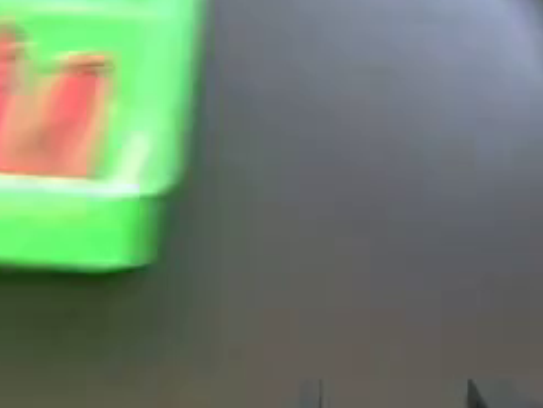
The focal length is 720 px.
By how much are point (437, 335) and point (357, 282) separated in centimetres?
3.2

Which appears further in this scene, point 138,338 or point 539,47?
point 539,47

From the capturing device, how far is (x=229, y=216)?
0.254 m

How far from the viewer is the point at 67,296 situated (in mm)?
230

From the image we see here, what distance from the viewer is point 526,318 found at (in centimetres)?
23.8

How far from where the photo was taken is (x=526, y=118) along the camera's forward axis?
0.968ft

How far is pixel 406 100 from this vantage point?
29.5cm

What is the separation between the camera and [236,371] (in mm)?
219

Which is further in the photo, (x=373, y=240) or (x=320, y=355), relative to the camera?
(x=373, y=240)

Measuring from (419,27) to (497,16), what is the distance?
0.039 metres

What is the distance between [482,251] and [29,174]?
0.523 feet

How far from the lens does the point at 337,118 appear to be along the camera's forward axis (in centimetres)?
28.7

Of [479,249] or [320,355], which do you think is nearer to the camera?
[320,355]

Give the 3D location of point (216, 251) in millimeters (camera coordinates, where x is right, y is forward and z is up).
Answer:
(-19, 245, -16)

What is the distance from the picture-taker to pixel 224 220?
253mm

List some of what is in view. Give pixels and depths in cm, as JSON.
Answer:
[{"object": "green bin contained red crayons", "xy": [23, 94], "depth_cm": 27.1}]

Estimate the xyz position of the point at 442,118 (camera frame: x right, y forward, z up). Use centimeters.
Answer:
(6.9, 29.1, 3.4)
